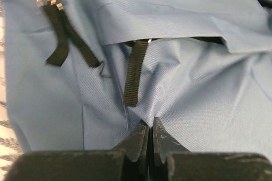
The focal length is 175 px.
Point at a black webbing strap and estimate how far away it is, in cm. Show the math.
Position in the image: (133, 74)
Edges: (128, 106), (141, 39)
Span in the image = √((141 − 128)² + (106 − 39)²) = 68 px
Actual span ≈ 5.5 cm
Depth = focal length × actual span / span in the image = 175 × 5.5 / 68 = 14.2 cm
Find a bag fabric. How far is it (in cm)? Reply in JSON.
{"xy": [172, 97], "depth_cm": 15.8}
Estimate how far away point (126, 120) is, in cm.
15.0
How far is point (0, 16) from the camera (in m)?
0.195
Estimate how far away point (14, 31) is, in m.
0.171
